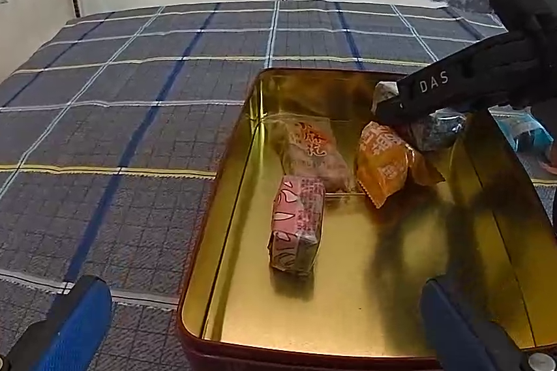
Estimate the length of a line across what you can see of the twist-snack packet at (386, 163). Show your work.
Real size ≈ 4.1 cm
Edge pixels: (359, 183), (411, 147)
Apparent size = √((411 - 359)² + (183 - 147)²) = 63 px
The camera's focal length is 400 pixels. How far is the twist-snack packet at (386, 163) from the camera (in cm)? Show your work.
Distance = focal length × real size / apparent size = 400 × 4.1 / 63 = 26.0 cm
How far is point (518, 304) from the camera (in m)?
0.18
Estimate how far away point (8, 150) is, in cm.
33.4
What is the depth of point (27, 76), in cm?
48.1
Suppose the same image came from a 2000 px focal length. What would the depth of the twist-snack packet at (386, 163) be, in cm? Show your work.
Distance = focal length × real size / apparent size = 2000 × 4.1 / 63 = 130.2 cm
